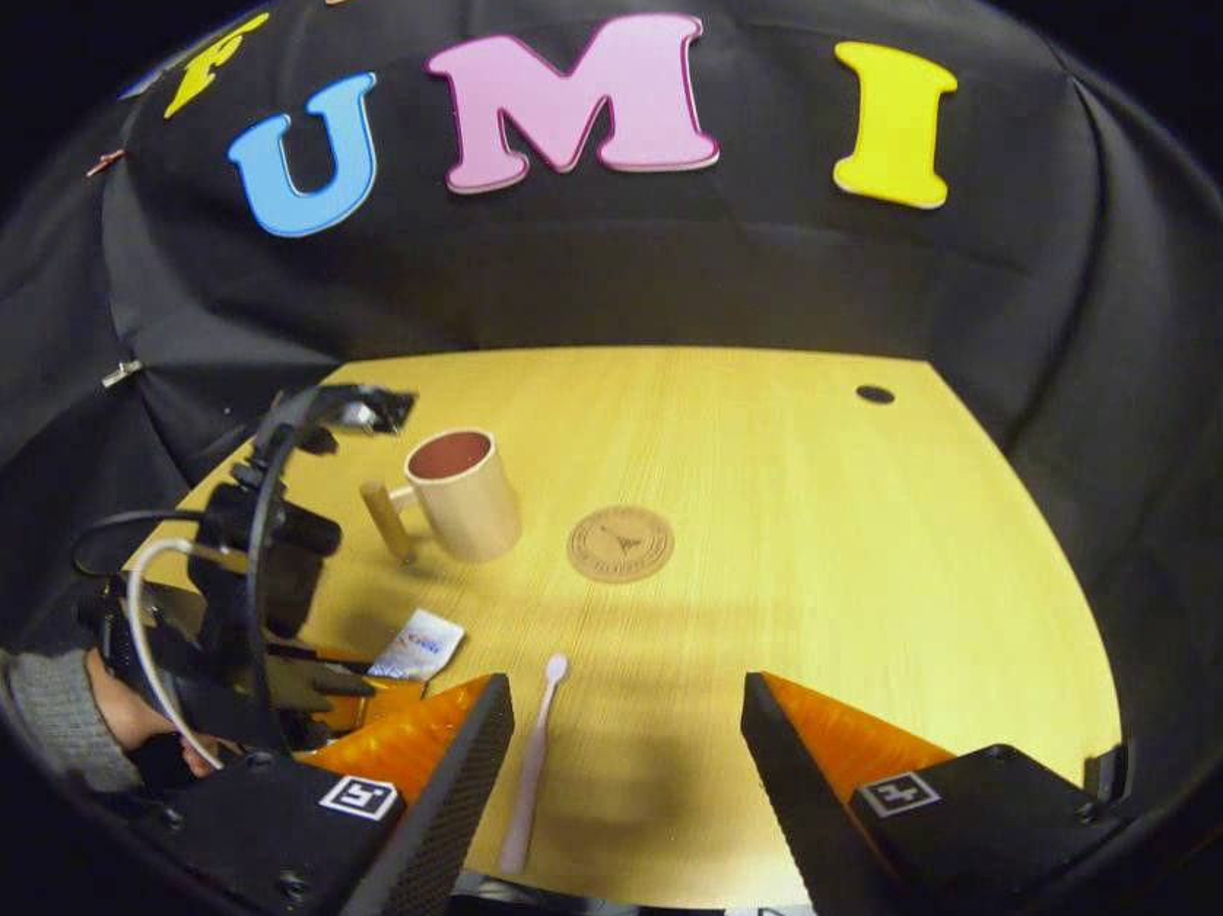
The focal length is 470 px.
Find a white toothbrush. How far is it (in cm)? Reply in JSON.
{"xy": [558, 661], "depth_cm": 27.9}
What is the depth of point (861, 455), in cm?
43.2
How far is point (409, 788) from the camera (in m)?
0.075
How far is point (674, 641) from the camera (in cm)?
29.2
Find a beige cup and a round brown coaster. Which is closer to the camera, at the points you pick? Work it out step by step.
Beige cup: at (461, 490), depth ≈ 33.3 cm
Round brown coaster: at (616, 541), depth ≈ 38.1 cm
Comparison: 33.3 < 38.1
Closer: beige cup
